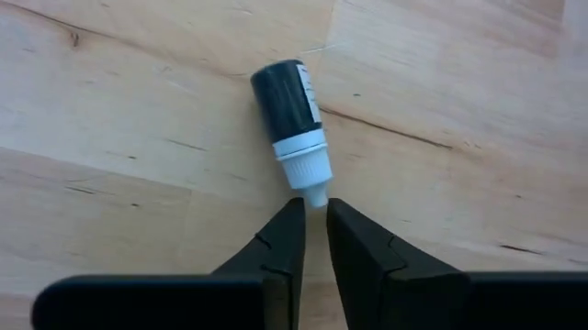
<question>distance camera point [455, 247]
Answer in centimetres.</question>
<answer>Point [455, 247] sits about 11.5 centimetres away.</answer>
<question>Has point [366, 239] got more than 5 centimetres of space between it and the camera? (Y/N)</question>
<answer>Y.</answer>
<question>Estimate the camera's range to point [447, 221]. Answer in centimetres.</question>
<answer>It's 11.4 centimetres away.</answer>
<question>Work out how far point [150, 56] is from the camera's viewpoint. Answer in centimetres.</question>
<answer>It's about 9.4 centimetres away.</answer>
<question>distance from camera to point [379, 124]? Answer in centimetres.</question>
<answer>Close to 10.9 centimetres.</answer>
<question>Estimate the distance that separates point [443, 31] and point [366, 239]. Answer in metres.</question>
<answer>Roughly 0.091 metres.</answer>
